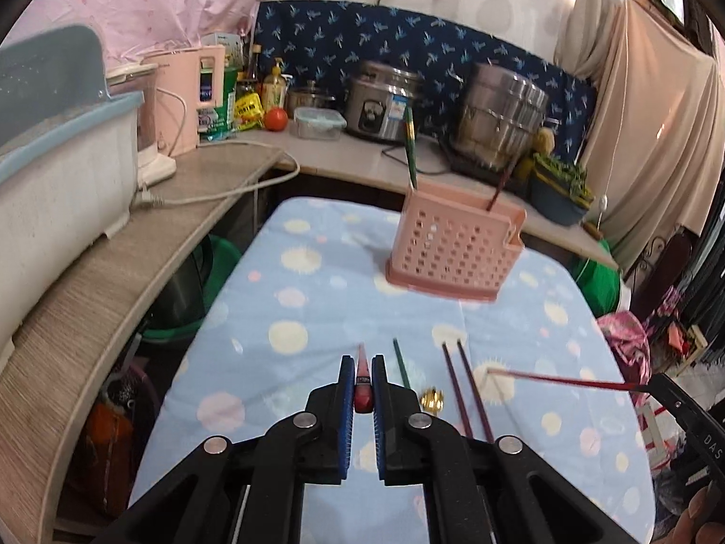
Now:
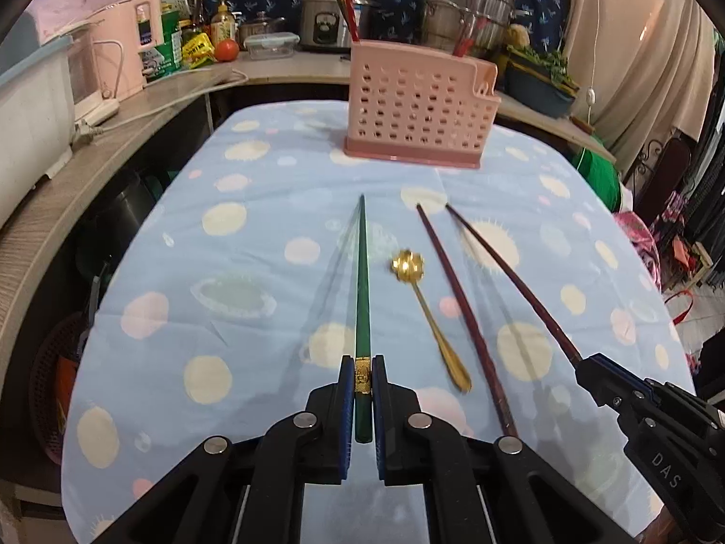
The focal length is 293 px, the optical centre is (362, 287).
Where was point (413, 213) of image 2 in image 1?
[439, 351]
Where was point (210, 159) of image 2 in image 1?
[267, 261]
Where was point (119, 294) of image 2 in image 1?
[191, 385]
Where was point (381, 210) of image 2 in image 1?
[415, 347]
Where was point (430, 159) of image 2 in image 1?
[456, 293]
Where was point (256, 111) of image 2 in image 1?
[305, 206]
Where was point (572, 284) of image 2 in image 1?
[553, 410]
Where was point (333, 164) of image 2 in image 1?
[378, 292]
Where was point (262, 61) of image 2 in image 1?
[309, 140]
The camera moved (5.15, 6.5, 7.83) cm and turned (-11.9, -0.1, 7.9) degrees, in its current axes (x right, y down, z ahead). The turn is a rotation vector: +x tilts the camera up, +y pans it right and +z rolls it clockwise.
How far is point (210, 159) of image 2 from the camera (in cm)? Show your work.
Same point in image 1: (267, 261)
Lens distortion: too large to triangulate
Depth by eye ≈ 32.1 cm
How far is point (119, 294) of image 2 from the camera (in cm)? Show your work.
Same point in image 1: (191, 385)
Lens distortion: too large to triangulate
Depth by eye ≈ 19.2 cm
